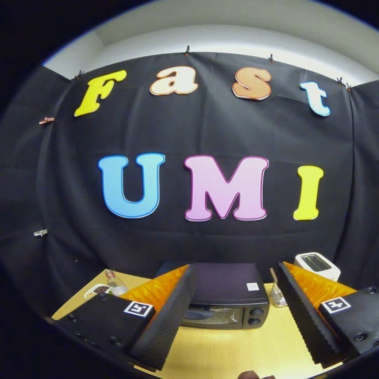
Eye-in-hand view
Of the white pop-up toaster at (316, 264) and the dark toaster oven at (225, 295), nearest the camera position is the dark toaster oven.
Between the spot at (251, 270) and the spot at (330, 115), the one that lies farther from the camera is the spot at (330, 115).
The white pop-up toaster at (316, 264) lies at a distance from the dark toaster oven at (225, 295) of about 0.38 metres.
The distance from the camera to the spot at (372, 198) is 0.49 metres.
